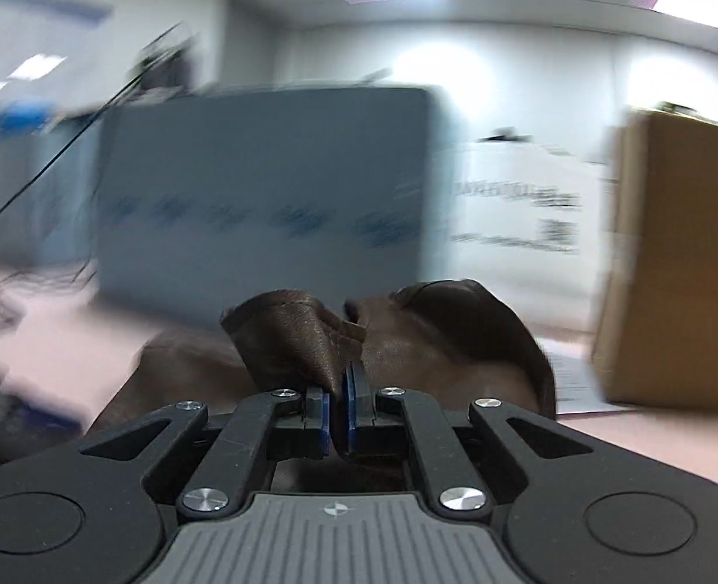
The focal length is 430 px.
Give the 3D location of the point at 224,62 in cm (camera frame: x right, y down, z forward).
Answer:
(-117.9, -202.9, 335.6)

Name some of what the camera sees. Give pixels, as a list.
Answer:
- brown garment (300, 340)

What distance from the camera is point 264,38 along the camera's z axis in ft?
12.501

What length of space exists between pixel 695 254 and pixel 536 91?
12.733ft

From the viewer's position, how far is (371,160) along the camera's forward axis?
1.269ft

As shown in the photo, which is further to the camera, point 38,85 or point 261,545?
point 38,85

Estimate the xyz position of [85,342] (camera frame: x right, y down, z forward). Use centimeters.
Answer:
(-29.7, 6.0, 40.9)

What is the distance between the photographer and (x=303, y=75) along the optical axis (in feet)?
13.916

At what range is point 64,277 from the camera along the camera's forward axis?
0.651 m

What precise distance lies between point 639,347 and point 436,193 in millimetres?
244

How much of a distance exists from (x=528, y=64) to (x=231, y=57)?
9.054ft

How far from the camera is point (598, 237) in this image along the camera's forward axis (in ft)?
1.868

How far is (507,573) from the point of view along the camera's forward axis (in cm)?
4.4

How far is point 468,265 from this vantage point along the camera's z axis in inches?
23.63

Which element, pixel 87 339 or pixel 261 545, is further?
pixel 87 339

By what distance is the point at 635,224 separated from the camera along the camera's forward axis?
13.43 inches

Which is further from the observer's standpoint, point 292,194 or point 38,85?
point 38,85

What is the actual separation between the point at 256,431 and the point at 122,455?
2.7 centimetres
